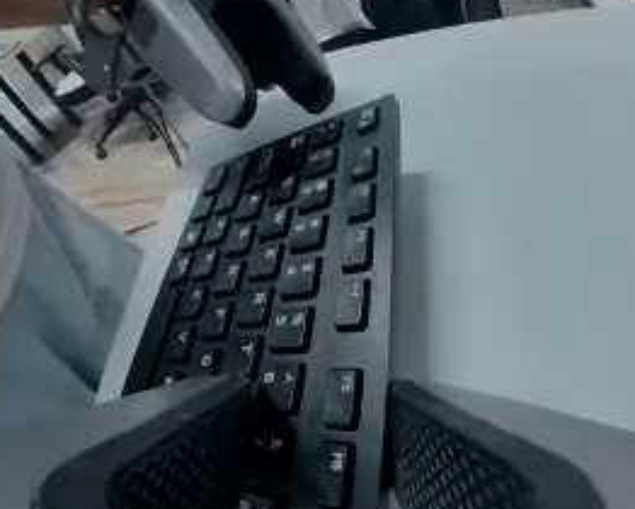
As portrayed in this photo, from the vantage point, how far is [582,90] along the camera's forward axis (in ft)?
0.574

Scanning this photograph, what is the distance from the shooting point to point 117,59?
187 mm

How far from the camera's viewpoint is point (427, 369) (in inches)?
5.48

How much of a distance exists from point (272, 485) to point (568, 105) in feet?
0.769

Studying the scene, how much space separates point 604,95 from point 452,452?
0.215 metres

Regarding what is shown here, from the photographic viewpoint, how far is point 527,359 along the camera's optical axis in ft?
0.421

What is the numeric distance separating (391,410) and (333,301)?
39 mm

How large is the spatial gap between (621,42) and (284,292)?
0.281 m

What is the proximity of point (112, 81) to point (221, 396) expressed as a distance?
8.12 inches

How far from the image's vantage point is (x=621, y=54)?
17.7 cm

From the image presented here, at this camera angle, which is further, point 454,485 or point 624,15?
point 624,15

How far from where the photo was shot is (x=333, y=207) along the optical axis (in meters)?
0.136

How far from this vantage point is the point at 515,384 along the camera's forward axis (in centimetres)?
12.6

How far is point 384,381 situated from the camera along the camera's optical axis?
0.109 m

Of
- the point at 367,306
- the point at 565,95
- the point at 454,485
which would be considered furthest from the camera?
the point at 565,95

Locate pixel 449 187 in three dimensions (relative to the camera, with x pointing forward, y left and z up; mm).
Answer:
(175, -67, 33)

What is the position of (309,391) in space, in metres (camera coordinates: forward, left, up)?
(0.115, 0.003, -0.044)

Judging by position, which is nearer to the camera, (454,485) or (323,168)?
(454,485)

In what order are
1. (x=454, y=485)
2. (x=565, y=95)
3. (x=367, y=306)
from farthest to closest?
(x=565, y=95) > (x=367, y=306) > (x=454, y=485)

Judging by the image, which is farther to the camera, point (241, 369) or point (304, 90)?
point (304, 90)

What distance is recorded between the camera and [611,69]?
174 millimetres

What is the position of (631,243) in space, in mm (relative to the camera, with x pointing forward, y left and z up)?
(132, -139, 0)

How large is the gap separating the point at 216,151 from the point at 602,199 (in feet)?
0.799
